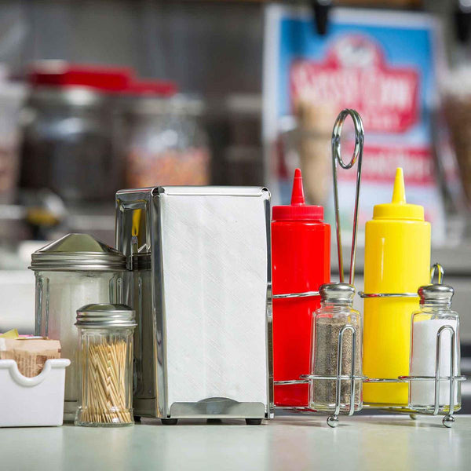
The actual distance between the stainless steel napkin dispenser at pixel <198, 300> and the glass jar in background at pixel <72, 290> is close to 4 inches.
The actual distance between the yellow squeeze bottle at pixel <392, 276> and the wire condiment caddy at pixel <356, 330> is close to 3 inches.
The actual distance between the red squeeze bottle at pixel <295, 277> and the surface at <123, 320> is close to 6 inches.
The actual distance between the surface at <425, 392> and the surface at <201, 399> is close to 7 inches.
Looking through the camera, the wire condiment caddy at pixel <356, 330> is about 44 inches away.
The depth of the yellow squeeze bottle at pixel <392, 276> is 46 inches.
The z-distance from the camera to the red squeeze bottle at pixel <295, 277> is 46 inches.
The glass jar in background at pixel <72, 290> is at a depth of 45 inches.
